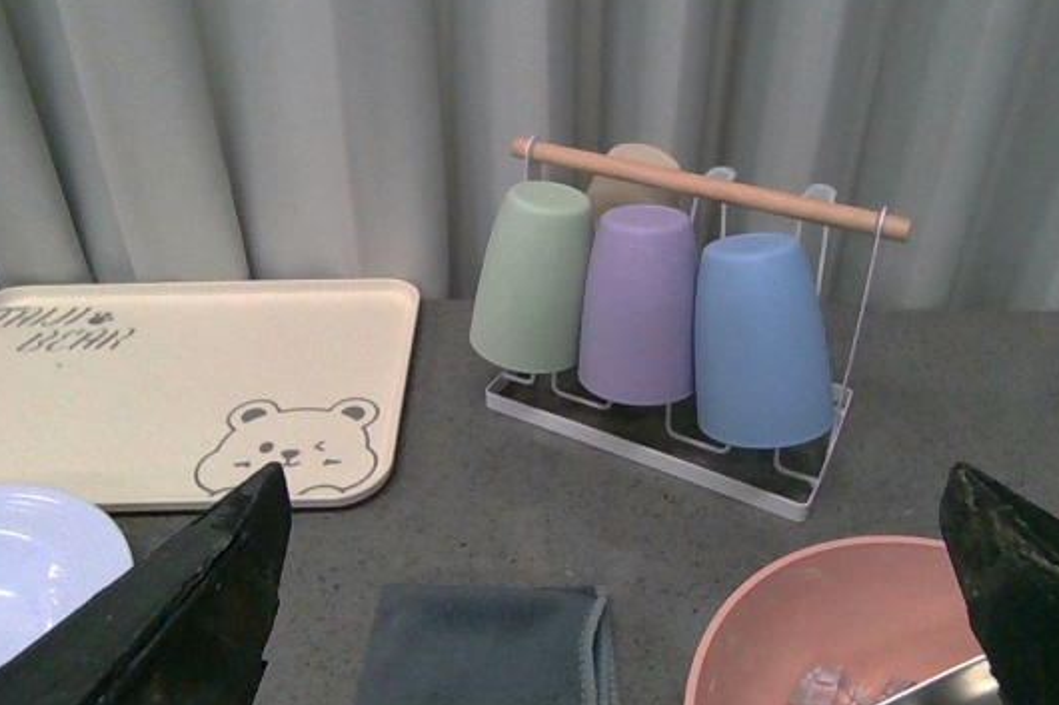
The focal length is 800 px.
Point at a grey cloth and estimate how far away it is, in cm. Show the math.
Pixel: (486, 676)
Edges: (360, 679), (616, 679)
Size in the image = 616 - 360 = 256 px
True size ~ 12.4 cm
Depth = focal length * true size / size in the image = 800 * 12.4 / 256 = 38.8 cm
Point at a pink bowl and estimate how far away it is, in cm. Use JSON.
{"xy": [836, 656], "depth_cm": 34.6}
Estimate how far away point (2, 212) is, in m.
0.675
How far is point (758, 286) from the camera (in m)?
0.424
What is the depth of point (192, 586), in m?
0.076
